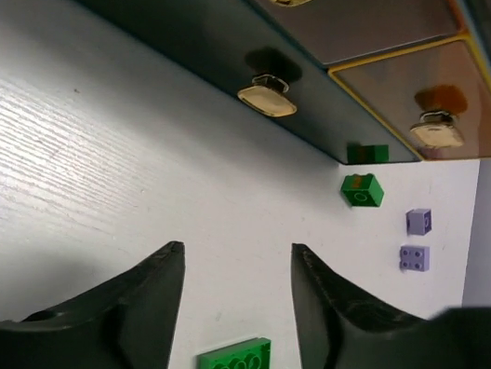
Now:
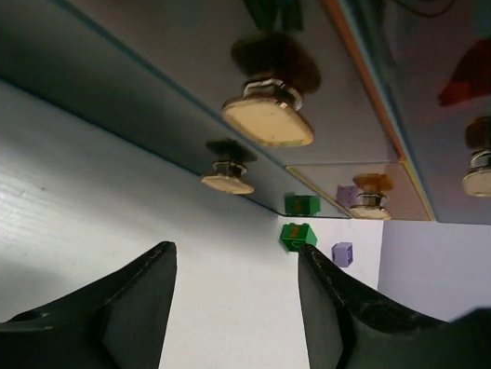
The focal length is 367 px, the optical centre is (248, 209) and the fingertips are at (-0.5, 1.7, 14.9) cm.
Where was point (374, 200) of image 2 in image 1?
[439, 118]
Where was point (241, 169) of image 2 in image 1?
[283, 84]
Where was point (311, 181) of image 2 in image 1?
[365, 99]
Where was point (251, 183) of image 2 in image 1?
[294, 101]
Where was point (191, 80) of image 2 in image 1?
out of view
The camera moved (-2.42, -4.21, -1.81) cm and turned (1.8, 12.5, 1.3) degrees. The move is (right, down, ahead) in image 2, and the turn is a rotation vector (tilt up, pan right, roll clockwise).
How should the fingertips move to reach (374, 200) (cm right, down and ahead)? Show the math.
Same point in image 1: (439, 118)
Lens distortion: small
With the camera's turn undone = (439, 118) rotated by (-1.8, -12.5, -1.3) degrees = (344, 134)
Disparity in y = 134 - 200 = -66 px
Pixels from centre = 134 - 209 = -75 px
Depth = (focal length * move down - pixels from centre * move ahead) / disparity = (367 * (-4.21) - (-75) * (-1.81)) / (-66) = (-1545.07 - 135.75) / (-66) = -1680.82 / (-66) = 25.5 cm
Right of the camera = (x - centre x) * depth / focal length = (374 - 248) * 25.5 / 367 = 8.8 cm
Down from the camera = (y - centre y) * depth / focal length = (200 - 209) * 25.5 / 367 = -0.6 cm
Offset = (right, down, depth) - fingertips = (8.8, -0.6, 25.5) - (-0.5, 1.7, 14.9) = (9.3, -2.3, 10.6) cm
Between the fingers? no
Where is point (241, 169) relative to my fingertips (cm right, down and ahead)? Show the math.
Same point in image 1: (283, 84)
Lens distortion: small
With the camera's turn undone = (283, 84) rotated by (-1.8, -12.5, -1.3) degrees = (200, 96)
Disparity in y = 96 - 169 = -73 px
Pixels from centre = 96 - 209 = -113 px
Depth = (focal length * move down - pixels from centre * move ahead) / disparity = (367 * (-4.21) - (-113) * (-1.81)) / (-73) = (-1545.07 - 204.53) / (-73) = -1749.6 / (-73) = 24.0 cm
Right of the camera = (x - centre x) * depth / focal length = (241 - 248) * 24.0 / 367 = -0.5 cm
Down from the camera = (y - centre y) * depth / focal length = (169 - 209) * 24.0 / 367 = -2.6 cm
Offset = (right, down, depth) - fingertips = (-0.5, -2.6, 24.0) - (-0.5, 1.7, 14.9) = (0.0, -4.3, 9.1) cm
Between the fingers? no
